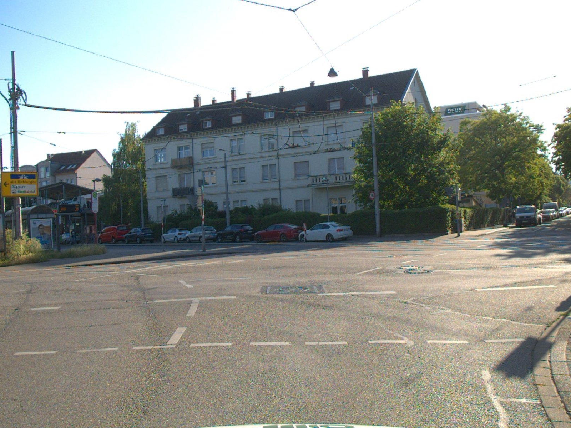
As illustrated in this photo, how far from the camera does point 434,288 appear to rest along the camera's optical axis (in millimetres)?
11338

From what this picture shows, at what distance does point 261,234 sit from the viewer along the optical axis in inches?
1891

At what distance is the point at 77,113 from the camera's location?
2909cm

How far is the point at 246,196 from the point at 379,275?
5843 cm

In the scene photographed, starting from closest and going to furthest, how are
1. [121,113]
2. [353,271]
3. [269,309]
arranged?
1. [269,309]
2. [353,271]
3. [121,113]

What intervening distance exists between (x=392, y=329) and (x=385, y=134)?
131 ft

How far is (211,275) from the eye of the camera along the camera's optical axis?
592 inches

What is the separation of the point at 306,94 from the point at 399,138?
30248mm

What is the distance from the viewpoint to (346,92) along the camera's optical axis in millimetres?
70247

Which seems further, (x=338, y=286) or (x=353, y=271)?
(x=353, y=271)

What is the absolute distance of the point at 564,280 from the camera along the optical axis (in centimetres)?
1192

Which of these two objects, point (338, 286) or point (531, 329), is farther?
point (338, 286)

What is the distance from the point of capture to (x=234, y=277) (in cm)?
1439

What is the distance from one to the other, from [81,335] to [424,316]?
4898 millimetres

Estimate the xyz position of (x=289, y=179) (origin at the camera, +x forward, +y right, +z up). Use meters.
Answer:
(68.84, 0.47, 3.90)

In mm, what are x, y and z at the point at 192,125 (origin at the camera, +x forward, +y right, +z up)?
(76931, -12413, 11276)

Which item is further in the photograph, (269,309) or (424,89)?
(424,89)

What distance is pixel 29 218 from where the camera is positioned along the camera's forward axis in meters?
35.3

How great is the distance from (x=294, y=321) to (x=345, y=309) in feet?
4.16

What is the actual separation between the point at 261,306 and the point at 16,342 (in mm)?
3794

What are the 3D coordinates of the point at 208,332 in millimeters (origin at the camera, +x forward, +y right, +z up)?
(7588, -1013, -1489)

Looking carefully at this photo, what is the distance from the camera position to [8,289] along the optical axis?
46.8 ft

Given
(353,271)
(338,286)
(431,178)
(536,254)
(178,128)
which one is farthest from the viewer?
(178,128)
